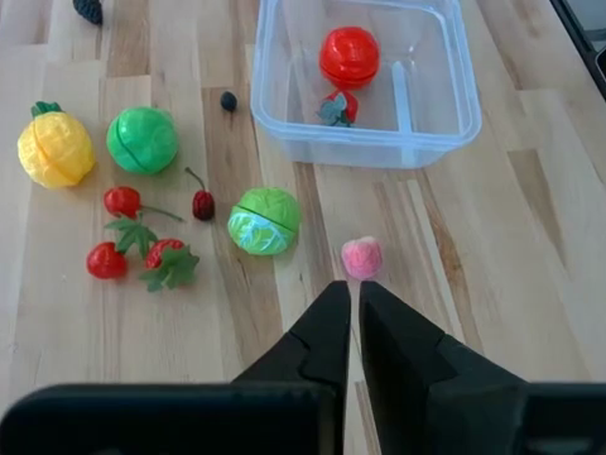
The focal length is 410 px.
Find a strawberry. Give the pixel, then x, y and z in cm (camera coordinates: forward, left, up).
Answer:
(340, 108), at (35.3, -3.3, 10.3)

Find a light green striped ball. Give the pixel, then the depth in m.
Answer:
[264,220], 0.286 m

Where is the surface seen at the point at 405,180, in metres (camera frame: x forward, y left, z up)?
(0.353, -0.090, 0.041)

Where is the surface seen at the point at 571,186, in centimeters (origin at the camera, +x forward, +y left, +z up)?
(36.3, -24.8, 3.8)

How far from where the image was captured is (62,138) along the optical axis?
30.3 cm

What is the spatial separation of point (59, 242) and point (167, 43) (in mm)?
209

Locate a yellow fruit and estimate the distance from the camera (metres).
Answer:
[56, 147], 0.299 metres

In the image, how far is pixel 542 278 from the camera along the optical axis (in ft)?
1.062

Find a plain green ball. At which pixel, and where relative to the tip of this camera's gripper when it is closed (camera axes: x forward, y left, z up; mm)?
(143, 139), offset (200, 133, 85)

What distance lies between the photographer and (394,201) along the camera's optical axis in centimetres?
34.3

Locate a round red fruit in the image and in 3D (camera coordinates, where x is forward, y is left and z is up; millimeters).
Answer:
[347,56], at (356, -40, 149)

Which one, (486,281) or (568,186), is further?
(568,186)

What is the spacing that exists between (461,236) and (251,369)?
30.6cm

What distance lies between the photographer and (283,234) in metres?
0.293

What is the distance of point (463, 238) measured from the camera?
33.4 centimetres

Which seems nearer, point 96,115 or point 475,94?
point 475,94

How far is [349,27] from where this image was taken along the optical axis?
1.230 ft

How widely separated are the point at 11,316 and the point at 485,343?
13.26 inches

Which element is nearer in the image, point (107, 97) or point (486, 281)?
point (486, 281)

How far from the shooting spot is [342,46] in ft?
1.177

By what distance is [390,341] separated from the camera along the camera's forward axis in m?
0.074

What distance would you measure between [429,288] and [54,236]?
11.24 inches
